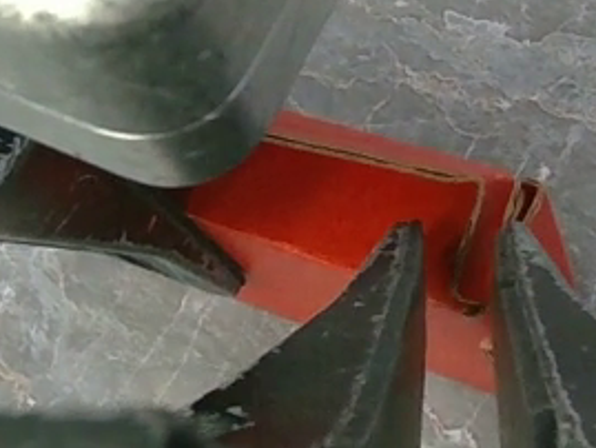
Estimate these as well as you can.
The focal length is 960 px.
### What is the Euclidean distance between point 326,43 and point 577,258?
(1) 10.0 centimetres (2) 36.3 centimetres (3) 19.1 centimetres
1

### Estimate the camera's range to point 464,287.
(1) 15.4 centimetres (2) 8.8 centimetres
1

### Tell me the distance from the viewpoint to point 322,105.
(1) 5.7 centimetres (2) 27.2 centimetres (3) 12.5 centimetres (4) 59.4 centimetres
2

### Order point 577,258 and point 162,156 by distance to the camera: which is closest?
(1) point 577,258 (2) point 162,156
2

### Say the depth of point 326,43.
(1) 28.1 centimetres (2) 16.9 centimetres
1

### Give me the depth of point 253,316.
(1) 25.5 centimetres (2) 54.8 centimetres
1

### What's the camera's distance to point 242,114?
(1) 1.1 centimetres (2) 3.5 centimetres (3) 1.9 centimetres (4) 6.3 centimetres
4

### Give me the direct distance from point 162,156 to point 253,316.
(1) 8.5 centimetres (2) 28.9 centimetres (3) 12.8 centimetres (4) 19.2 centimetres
4

